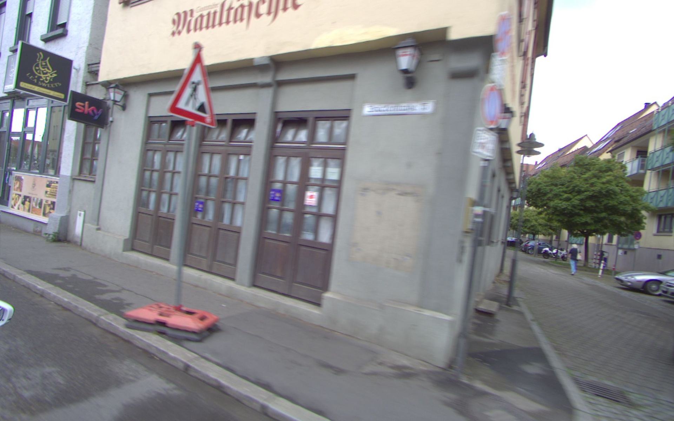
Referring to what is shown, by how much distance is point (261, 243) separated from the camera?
524 cm

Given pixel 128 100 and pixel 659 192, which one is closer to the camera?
pixel 128 100

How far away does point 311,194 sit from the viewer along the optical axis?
4.88 meters

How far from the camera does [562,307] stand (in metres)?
8.57

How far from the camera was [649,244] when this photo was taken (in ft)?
79.7

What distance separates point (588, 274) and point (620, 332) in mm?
16049

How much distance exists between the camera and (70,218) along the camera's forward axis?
8.10 m

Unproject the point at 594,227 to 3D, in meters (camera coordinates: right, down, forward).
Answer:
(16.42, 0.46, 22.25)

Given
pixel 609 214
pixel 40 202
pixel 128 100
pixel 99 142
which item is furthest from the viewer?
pixel 609 214

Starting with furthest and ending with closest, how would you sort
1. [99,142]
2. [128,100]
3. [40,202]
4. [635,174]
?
[635,174] > [40,202] > [99,142] > [128,100]

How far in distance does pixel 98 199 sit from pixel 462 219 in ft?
24.5

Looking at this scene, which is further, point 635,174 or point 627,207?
point 635,174

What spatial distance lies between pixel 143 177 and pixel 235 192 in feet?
8.34

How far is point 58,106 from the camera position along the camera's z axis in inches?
355

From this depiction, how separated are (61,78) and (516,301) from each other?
1171 cm

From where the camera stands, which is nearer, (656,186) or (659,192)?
(659,192)

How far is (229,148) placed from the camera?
5670mm

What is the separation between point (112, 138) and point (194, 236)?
11.0 ft

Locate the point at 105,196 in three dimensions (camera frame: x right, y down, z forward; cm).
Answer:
(-498, -48, 740)

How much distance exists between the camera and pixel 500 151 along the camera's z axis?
25.0 ft

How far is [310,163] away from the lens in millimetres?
4882

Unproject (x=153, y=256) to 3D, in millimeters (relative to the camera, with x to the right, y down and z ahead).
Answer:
(-3513, 678, 6570)

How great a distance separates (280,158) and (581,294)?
11.3m
